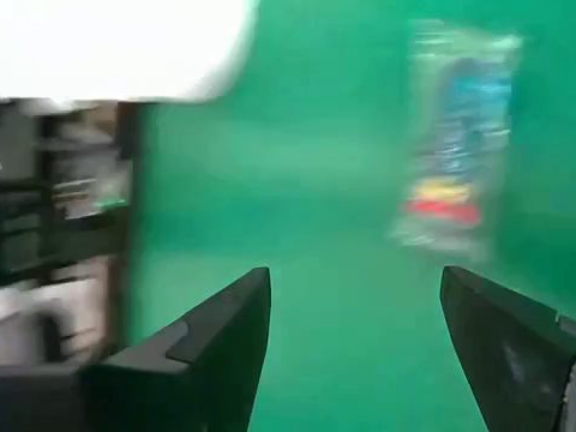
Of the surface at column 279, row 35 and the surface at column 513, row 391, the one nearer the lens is the surface at column 513, row 391.
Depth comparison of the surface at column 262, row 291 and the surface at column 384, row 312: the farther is the surface at column 384, row 312.
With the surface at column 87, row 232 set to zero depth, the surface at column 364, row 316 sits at -21 cm.
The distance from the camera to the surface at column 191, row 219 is 31 cm.
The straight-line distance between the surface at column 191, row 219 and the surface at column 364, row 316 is 18 cm.
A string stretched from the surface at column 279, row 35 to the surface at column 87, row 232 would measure 27 cm.
